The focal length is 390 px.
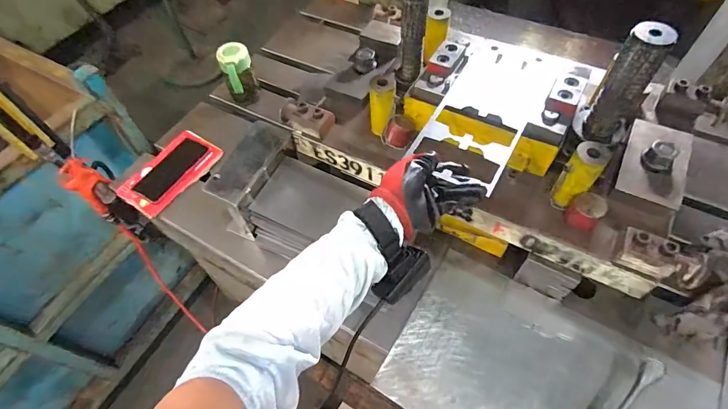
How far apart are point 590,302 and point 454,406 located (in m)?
0.267

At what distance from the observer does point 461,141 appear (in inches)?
21.08

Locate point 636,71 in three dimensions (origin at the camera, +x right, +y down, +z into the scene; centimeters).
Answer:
(32.5, -15.9, 48.2)

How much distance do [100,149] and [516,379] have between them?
1091mm

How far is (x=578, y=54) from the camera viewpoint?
49.69 inches

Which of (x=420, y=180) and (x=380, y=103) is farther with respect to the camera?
(x=380, y=103)

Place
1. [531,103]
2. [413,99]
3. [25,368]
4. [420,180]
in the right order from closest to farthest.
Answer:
1. [420,180]
2. [531,103]
3. [413,99]
4. [25,368]

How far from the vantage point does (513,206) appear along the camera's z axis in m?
0.585

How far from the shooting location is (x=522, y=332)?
23.61 inches

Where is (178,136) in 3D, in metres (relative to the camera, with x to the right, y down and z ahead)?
(-0.402, -0.148, 0.849)

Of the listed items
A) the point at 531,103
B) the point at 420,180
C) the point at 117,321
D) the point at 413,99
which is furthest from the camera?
the point at 117,321

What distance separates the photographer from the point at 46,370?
1159 millimetres

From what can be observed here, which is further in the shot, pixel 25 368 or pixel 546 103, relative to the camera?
pixel 25 368

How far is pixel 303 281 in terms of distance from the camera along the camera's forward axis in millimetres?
376

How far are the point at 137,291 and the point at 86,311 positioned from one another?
0.652 feet

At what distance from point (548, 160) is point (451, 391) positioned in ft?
1.179

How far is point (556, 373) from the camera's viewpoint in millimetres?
565

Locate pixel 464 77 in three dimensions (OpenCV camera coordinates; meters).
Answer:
(0.152, -0.193, 0.607)

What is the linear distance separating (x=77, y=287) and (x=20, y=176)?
0.411 metres

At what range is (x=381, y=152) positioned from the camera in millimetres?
642

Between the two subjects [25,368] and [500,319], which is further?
[25,368]

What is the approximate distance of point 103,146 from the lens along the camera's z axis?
1024 millimetres

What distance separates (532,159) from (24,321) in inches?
51.41
